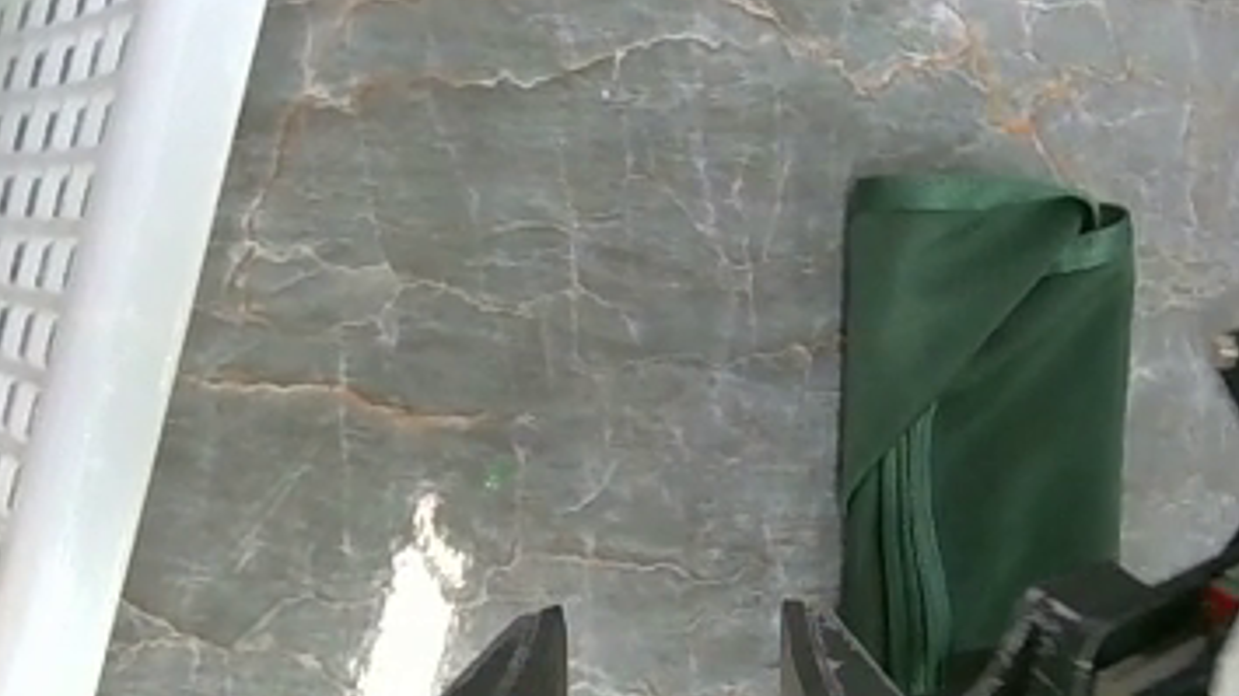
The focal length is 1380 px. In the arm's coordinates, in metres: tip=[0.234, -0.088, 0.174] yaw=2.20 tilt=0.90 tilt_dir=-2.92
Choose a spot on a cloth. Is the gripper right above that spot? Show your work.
Cloth: at (988, 285)
Spot straight below the gripper: (334, 511)
Gap right in the picture ≈ 0.154 m
Gap up in the picture ≈ 0.051 m
Picture right, in the arm's axes = (cos(yaw), sin(yaw)) = (cos(2.20), sin(2.20)) = (-0.589, 0.808)
Picture up, in the arm's axes = (-sin(yaw), cos(yaw)) = (-0.808, -0.589)
Move = gap right × picture right + gap up × picture up = 0.154 × (-0.589, 0.808) + 0.051 × (-0.808, -0.589) = (-0.132, 0.094) m
New position = tip + move = (0.234, -0.088) + (-0.132, 0.094) = (0.102, 0.006) m
Distance to move = √((-0.132)² + 0.094²) = 0.162 m
Lined up (within 0.02 m)? 0.162 ≥ 0.02, so no
